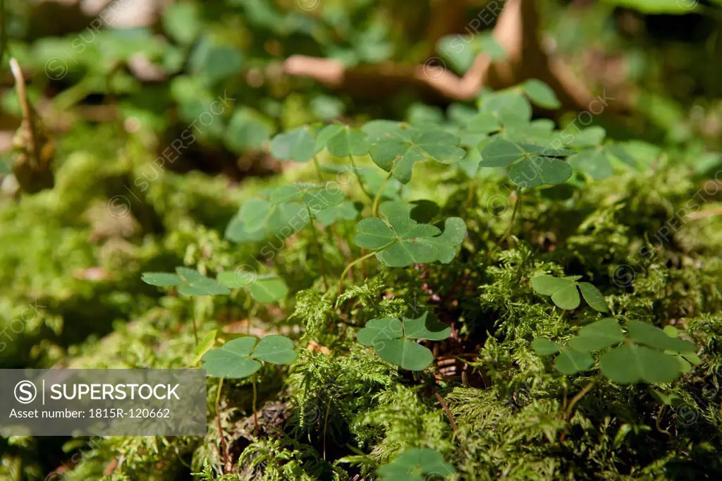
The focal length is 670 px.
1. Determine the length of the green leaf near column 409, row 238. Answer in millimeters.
Probably 35 millimeters.
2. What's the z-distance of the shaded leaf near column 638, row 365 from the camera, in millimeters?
I'd estimate 187 millimeters.
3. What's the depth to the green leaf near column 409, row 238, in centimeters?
22.8 centimeters or so.
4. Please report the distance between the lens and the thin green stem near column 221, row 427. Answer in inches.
Looks like 9.2 inches.
